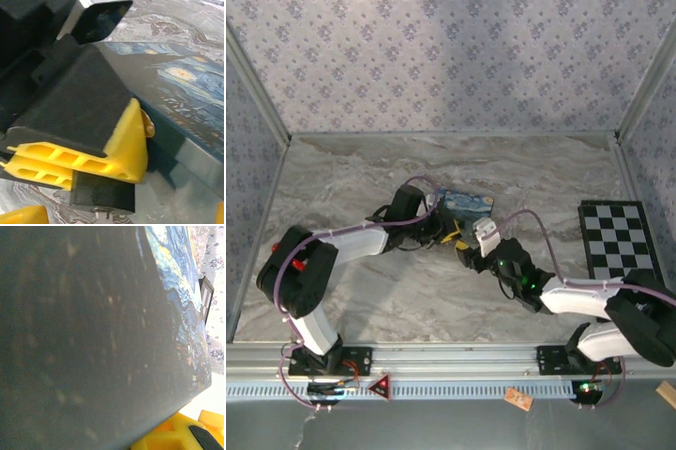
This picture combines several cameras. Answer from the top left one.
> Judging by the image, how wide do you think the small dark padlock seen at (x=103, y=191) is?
1.3 cm
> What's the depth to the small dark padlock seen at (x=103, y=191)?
12.9 cm
